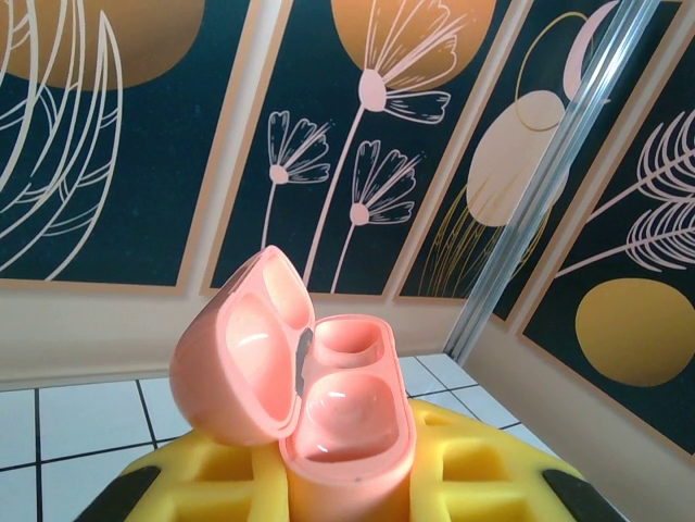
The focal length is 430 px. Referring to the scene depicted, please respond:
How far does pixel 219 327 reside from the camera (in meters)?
0.07

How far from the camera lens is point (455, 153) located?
0.68m

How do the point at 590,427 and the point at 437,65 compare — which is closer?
the point at 437,65

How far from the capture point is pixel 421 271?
2.545ft

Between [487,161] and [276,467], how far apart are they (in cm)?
73.6

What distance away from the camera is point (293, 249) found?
1.963ft

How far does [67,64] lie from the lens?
37.1 centimetres

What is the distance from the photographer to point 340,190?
59.3 centimetres

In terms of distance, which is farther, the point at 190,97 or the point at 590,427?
the point at 590,427

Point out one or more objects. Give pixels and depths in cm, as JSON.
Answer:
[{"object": "open pink charging case", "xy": [348, 419], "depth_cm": 7.6}]

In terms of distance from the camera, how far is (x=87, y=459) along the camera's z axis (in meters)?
0.41

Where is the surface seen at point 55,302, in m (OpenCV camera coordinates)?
(-0.312, 0.042, 0.459)

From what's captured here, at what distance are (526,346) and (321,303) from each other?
43.3 cm

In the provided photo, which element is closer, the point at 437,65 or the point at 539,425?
the point at 437,65

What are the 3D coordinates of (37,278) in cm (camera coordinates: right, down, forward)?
(-31.8, 1.6, 43.9)

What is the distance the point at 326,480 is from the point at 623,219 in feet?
2.69

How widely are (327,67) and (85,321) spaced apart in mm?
403

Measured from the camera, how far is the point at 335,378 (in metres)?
0.08
